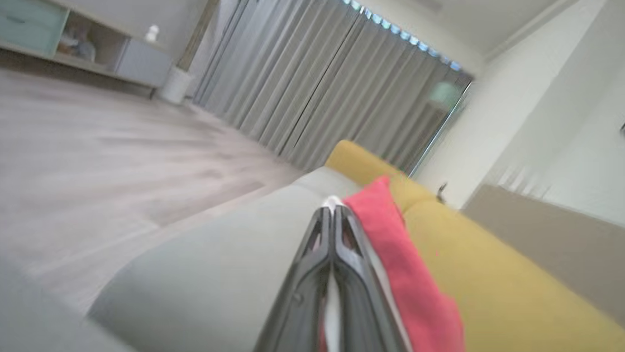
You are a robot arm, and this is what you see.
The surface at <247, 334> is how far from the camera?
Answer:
Close to 18 in.
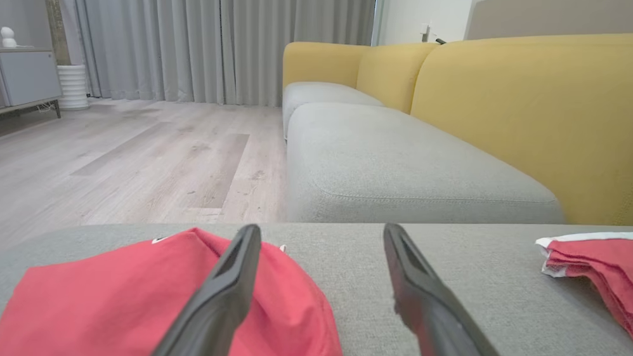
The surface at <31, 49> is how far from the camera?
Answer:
Close to 81 in.
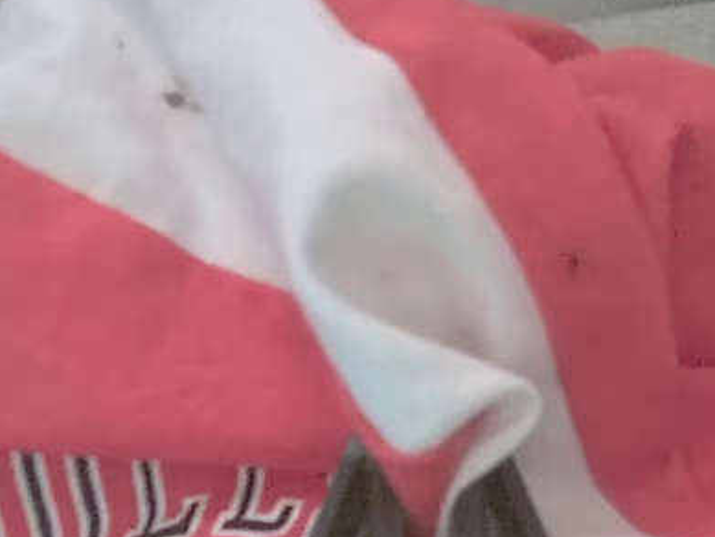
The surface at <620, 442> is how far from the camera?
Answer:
Close to 4 in.
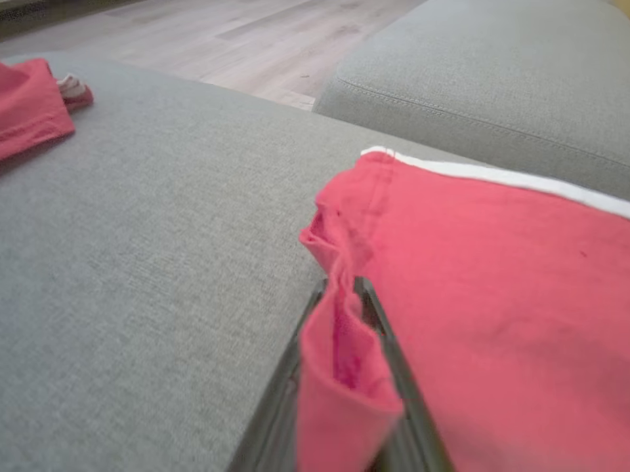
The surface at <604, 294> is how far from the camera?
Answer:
Close to 5 in.
